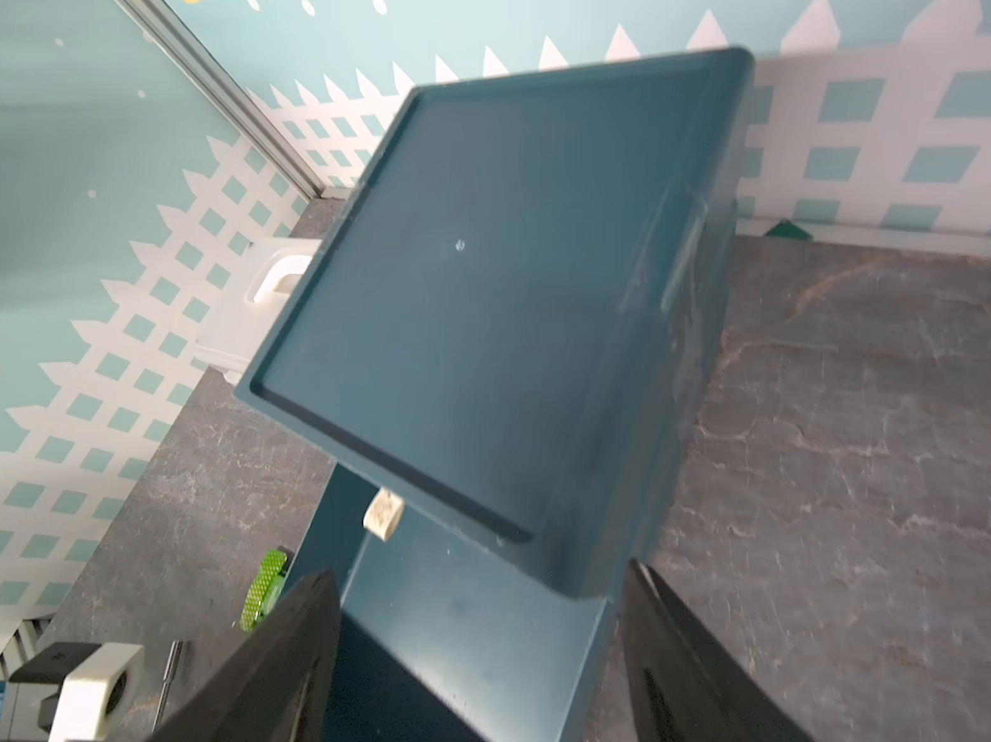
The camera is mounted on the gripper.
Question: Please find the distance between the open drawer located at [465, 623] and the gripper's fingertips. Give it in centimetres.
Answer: 20.3 cm

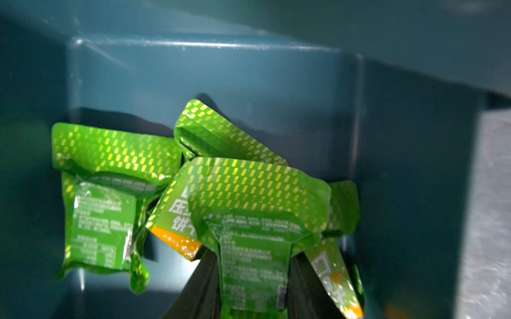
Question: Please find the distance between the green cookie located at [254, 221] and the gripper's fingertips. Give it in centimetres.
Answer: 3.2 cm

